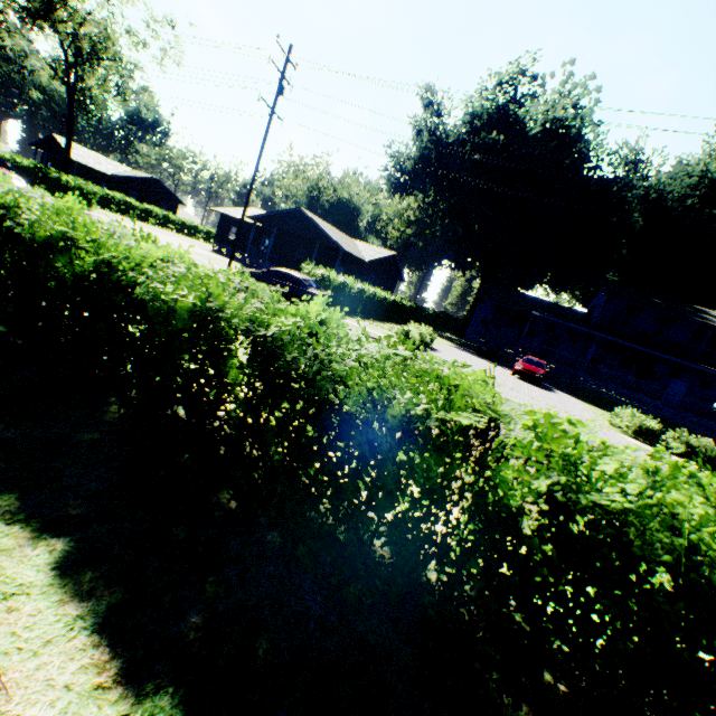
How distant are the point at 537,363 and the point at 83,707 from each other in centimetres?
2694

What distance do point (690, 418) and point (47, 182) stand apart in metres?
57.7

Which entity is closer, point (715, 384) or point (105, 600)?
point (105, 600)

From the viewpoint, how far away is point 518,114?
4459 centimetres

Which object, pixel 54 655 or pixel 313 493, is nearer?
pixel 54 655

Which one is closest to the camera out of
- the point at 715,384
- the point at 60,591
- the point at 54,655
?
the point at 54,655

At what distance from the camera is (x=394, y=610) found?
271cm

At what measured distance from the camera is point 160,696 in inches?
68.6

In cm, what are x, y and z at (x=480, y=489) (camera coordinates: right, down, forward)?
(81, 87, 237)

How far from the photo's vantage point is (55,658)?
1.74 metres

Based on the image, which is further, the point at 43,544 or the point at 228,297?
the point at 228,297

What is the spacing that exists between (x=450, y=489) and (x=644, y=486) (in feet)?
3.42

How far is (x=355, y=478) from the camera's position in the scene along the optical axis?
246 cm

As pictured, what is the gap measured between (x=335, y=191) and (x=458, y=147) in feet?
71.1

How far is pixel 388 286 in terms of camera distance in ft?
140

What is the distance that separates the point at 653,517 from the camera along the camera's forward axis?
1841 millimetres

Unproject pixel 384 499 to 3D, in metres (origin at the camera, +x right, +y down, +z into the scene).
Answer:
(0.17, 0.91, 2.29)

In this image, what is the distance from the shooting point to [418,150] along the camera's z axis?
52219 millimetres

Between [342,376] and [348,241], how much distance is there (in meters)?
36.3

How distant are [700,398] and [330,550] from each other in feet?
127

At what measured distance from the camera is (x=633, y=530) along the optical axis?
1850mm

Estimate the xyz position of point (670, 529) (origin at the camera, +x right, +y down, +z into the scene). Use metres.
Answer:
(1.98, 1.09, 2.27)

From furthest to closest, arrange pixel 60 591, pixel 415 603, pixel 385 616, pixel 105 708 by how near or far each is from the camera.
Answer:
pixel 415 603 → pixel 385 616 → pixel 60 591 → pixel 105 708
